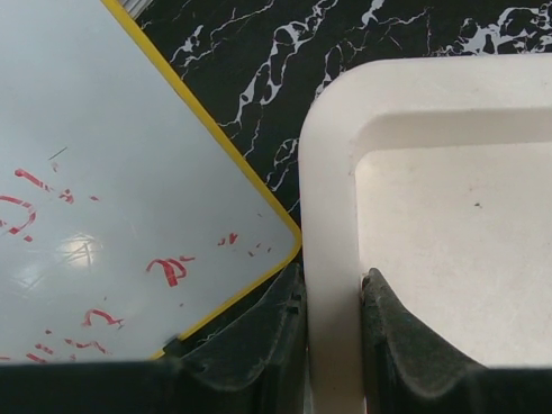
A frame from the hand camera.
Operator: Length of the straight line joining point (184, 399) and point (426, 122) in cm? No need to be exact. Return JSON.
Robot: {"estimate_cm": 12}
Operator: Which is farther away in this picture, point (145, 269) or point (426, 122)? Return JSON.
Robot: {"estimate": "point (145, 269)"}
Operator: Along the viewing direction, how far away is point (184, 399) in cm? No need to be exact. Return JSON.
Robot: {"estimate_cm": 4}
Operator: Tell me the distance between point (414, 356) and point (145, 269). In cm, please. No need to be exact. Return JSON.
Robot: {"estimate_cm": 27}
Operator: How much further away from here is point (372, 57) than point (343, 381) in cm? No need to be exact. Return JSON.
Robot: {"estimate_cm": 28}
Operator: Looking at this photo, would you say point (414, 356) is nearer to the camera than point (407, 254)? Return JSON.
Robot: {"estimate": true}
